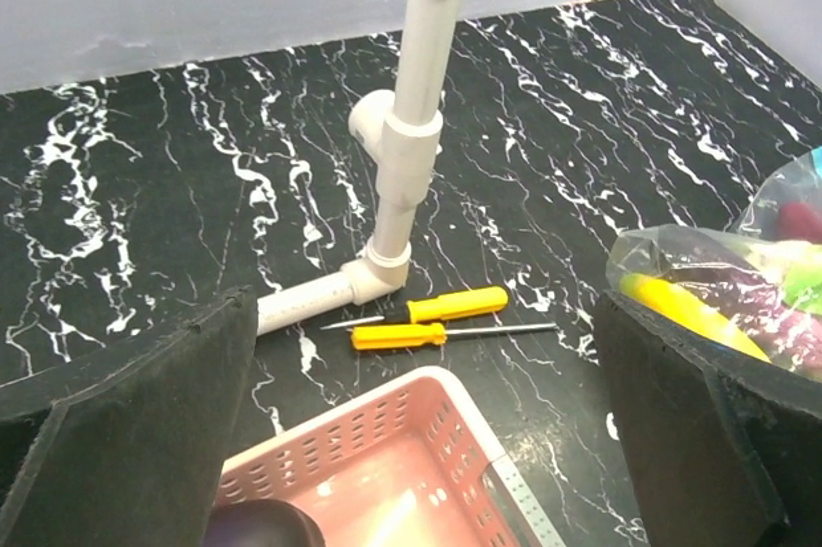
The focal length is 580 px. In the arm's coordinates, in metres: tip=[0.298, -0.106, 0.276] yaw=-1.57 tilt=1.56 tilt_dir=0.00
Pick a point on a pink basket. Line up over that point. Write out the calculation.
Pink basket: pixel (394, 466)
Where the gripper would land: (365, 527)
Offset right in the picture ≈ 0.016 m
Offset up in the picture ≈ 0.036 m
Picture right, in the arm's axes = (cos(yaw), sin(yaw)) = (cos(-1.57), sin(-1.57)) = (0.001, -1.000)
Picture up, in the arm's axes = (-sin(yaw), cos(yaw)) = (1.000, 0.001)
Move = offset right × picture right + offset up × picture up = 0.016 × (0.001, -1.000) + 0.036 × (1.000, 0.001) = (0.036, -0.016) m
New position = tip + move = (0.298, -0.106) + (0.036, -0.016) = (0.334, -0.122) m
Distance to move = √(0.036² + (-0.016)²) = 0.039 m
Lined up to begin with (within 0.02 m)? 0.039 ≥ 0.02, so no
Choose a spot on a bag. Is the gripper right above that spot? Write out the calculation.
Bag: pixel (784, 285)
Where the gripper would land: (365, 527)
Offset right in the picture ≈ 0.259 m
Offset up in the picture ≈ 0.129 m
Picture right, in the arm's axes = (cos(yaw), sin(yaw)) = (cos(-1.57), sin(-1.57)) = (0.001, -1.000)
Picture up, in the arm's axes = (-sin(yaw), cos(yaw)) = (1.000, 0.001)
Move = offset right × picture right + offset up × picture up = 0.259 × (0.001, -1.000) + 0.129 × (1.000, 0.001) = (0.129, -0.259) m
New position = tip + move = (0.298, -0.106) + (0.129, -0.259) = (0.427, -0.365) m
Distance to move = √(0.129² + (-0.259)²) = 0.289 m
Lined up (within 0.02 m)? 0.289 ≥ 0.02, so no
